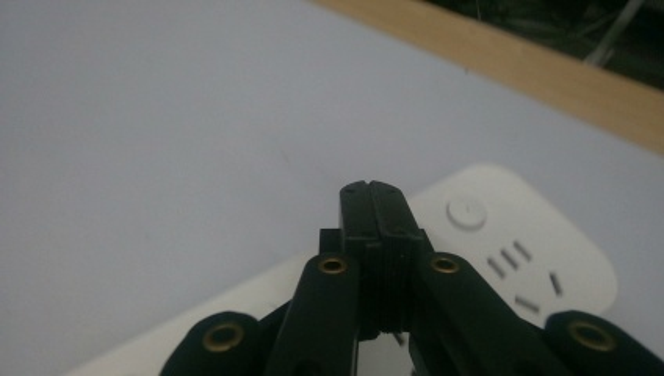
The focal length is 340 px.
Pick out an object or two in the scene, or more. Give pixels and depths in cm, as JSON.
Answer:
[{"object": "strip", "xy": [501, 235], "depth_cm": 12.3}]

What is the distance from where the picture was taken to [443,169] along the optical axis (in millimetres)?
182

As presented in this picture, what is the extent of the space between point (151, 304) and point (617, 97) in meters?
0.320

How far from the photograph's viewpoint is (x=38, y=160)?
0.605 ft

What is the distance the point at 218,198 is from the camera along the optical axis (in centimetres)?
17.1

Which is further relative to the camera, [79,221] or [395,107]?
[395,107]

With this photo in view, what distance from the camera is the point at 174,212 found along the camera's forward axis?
0.166m

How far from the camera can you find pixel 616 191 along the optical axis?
0.572 ft

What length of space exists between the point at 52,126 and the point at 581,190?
29.9cm

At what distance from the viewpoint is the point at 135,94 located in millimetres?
217

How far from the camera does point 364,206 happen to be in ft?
0.269

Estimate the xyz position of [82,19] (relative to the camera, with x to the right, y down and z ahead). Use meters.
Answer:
(-0.200, -0.135, 0.271)

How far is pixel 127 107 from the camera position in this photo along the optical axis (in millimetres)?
210

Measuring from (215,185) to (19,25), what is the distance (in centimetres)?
23.8

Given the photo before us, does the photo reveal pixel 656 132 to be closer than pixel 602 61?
Yes

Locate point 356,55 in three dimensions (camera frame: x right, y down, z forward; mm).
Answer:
(18, -94, 242)

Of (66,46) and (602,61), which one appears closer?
(66,46)

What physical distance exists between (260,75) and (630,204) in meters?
0.222
